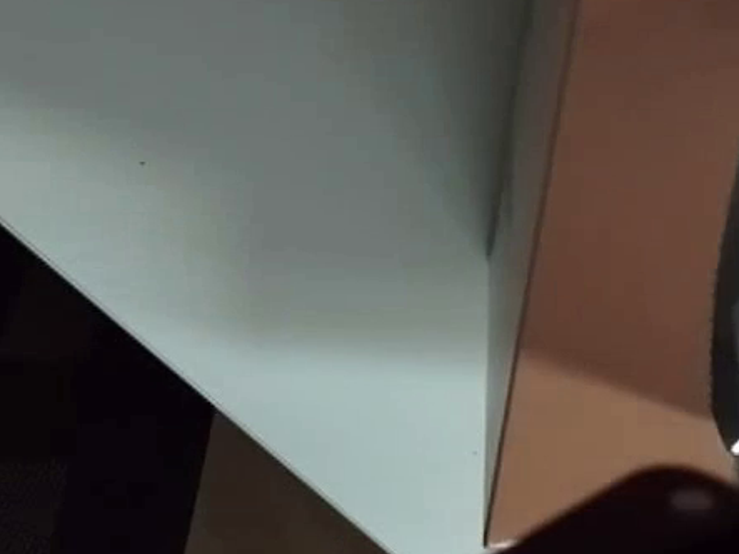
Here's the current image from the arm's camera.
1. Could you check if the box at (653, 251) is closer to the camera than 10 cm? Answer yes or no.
no
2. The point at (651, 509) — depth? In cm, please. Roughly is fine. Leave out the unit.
11
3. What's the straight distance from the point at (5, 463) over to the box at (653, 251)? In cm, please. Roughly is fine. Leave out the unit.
35
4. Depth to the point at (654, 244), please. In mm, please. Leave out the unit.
239
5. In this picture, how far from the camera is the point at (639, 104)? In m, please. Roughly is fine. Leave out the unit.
0.22
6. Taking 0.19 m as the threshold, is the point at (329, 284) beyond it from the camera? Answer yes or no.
yes
